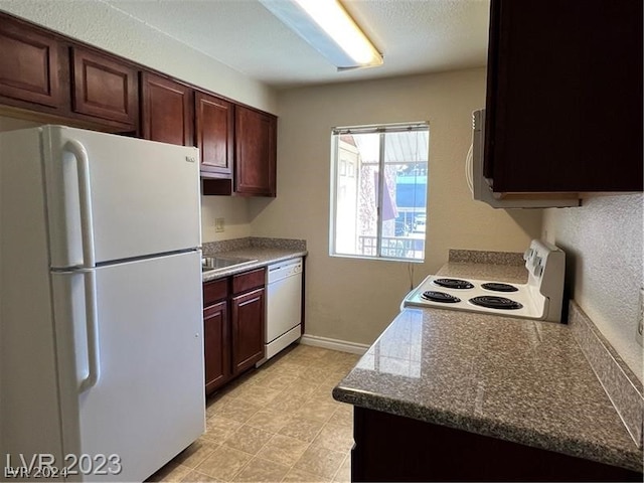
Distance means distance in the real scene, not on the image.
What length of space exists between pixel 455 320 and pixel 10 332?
1.80 m

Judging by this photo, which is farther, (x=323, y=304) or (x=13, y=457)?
(x=323, y=304)

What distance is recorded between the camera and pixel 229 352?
269 centimetres

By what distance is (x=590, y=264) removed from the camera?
4.28ft

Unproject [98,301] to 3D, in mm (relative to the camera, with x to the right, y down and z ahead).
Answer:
(-886, 237, 1502)

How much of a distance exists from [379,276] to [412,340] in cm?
211

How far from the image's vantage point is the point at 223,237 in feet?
11.4

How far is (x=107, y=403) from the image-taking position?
1.56m

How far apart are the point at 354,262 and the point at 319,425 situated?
1.50 metres

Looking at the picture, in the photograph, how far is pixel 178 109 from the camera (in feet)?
8.24

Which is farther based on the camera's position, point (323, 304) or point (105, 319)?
point (323, 304)

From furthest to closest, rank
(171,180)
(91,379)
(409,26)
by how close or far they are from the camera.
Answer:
(409,26), (171,180), (91,379)

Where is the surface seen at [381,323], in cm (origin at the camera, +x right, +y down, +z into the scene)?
(54, 74, 340)

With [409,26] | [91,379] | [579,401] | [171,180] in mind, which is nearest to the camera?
[579,401]

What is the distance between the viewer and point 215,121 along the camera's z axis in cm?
287

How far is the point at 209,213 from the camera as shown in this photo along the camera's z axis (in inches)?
129

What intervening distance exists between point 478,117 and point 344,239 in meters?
2.31

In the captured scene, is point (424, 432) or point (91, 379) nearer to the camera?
point (424, 432)

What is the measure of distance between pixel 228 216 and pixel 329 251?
988 millimetres

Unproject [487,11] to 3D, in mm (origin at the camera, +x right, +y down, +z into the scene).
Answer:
(901, -1251, 2064)

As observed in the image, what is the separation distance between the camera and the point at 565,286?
64.6 inches

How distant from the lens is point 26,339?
59.6 inches

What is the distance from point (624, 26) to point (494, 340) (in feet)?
3.10
